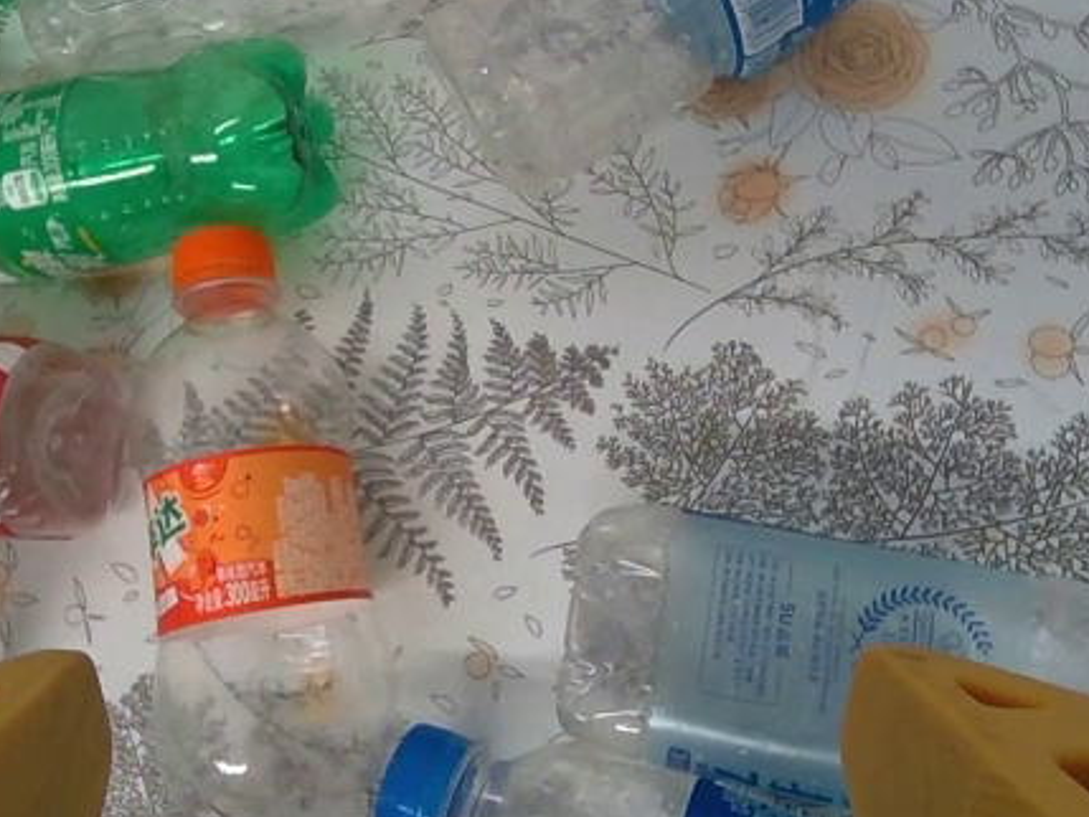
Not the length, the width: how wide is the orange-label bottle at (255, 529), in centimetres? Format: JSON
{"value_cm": 5.3}
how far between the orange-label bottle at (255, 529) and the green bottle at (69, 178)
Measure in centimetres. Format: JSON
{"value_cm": 12.1}
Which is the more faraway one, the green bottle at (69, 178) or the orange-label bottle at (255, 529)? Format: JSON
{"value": "green bottle"}
